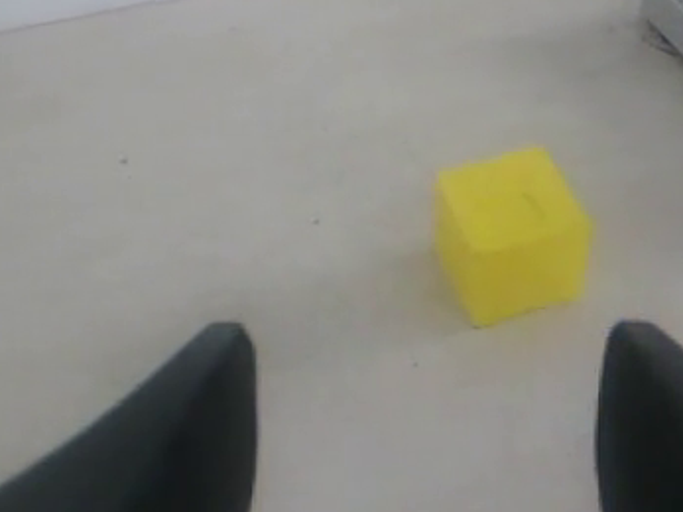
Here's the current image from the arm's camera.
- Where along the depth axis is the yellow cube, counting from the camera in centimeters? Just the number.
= 47
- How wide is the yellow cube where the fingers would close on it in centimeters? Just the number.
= 8
